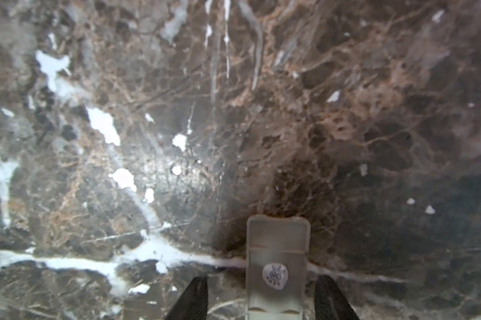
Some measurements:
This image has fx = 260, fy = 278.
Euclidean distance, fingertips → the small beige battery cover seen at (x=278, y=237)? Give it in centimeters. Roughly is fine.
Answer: Around 2 centimeters, I'd say.
